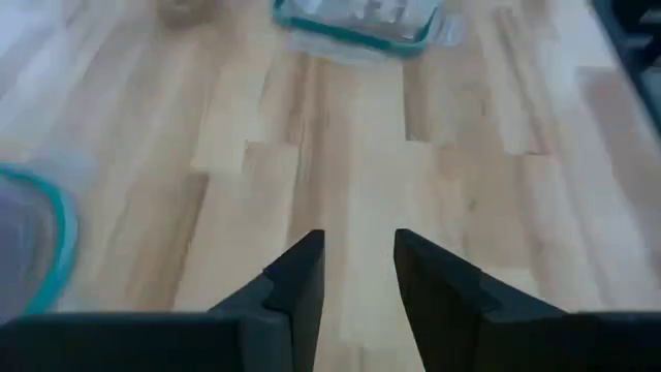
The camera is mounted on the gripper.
(1) How much more forward travel do the fingers need to be level with the round teal-rimmed lid in mm? Answer in JSON.
Solution: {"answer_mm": 119}
(2) The round teal-rimmed lid, left or right of the fingertips, and how much in mm? Answer in JSON. Count right as positive.
Solution: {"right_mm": -204}
